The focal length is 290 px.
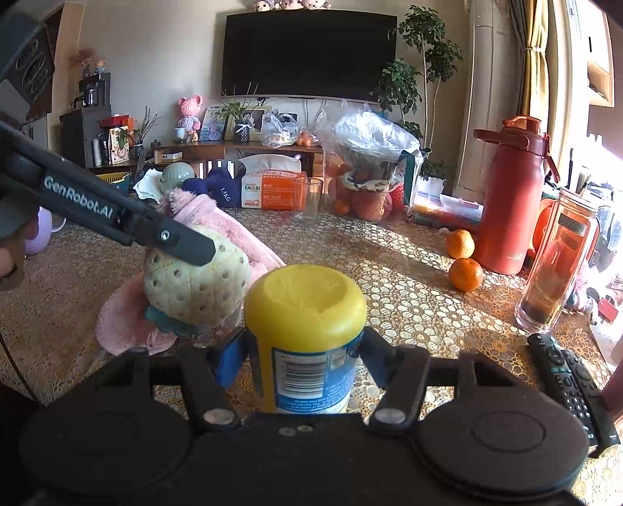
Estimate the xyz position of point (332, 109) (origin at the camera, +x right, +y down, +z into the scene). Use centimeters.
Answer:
(5.0, -29.6, 49.1)

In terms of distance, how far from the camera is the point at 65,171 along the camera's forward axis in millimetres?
84

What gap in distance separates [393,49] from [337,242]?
1725mm

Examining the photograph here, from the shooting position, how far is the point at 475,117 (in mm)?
1344

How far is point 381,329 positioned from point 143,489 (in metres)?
0.28

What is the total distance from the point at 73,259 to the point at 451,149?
1.99 meters

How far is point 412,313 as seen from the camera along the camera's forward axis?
31.2 centimetres

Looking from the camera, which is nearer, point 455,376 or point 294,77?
point 455,376

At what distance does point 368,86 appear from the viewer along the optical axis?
157.3 centimetres

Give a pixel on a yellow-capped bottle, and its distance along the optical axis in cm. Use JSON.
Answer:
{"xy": [306, 335], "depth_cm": 10.8}

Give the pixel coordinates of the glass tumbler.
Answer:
(557,265)

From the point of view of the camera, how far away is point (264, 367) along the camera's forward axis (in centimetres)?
12.1

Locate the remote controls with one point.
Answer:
(565, 374)

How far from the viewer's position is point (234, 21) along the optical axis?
1494mm

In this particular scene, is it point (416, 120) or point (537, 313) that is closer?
point (537, 313)

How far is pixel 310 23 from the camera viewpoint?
1431 mm

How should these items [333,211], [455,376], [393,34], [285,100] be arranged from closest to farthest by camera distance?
[455,376] → [333,211] → [393,34] → [285,100]

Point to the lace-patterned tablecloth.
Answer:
(409, 296)

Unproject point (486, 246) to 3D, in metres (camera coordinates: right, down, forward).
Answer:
(0.303, -0.031, 0.421)

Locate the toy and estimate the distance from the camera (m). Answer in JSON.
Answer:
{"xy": [195, 280], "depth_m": 0.157}

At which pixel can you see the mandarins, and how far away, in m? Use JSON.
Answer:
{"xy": [463, 273], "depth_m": 0.348}

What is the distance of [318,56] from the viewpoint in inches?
60.60

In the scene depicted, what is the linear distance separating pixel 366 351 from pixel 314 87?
1.96 meters
